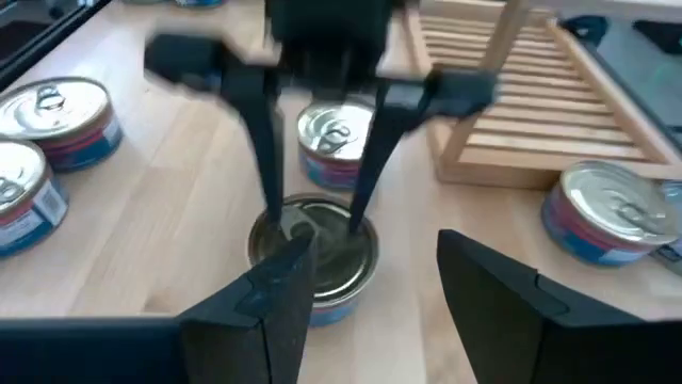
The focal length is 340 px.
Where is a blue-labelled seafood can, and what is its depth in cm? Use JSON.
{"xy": [34, 206], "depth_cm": 23.7}
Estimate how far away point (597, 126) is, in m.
0.40
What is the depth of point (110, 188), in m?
0.29
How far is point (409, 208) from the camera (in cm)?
29.9
